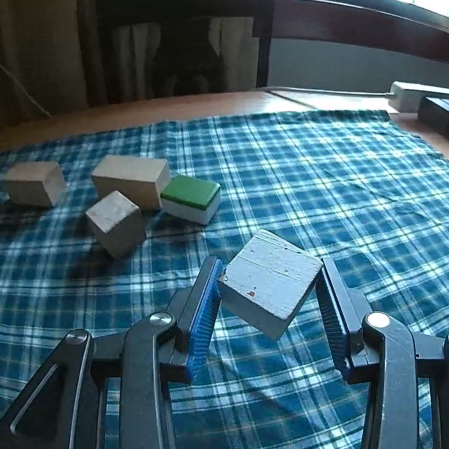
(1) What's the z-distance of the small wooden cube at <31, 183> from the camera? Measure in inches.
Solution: 7.4in.
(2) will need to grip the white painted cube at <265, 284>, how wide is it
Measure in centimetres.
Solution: 3.0cm.
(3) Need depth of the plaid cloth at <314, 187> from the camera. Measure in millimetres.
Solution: 251mm.
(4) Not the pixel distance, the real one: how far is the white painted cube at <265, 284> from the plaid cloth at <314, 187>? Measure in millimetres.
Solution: 162mm.
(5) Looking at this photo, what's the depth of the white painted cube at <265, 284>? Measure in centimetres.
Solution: 9.8cm.
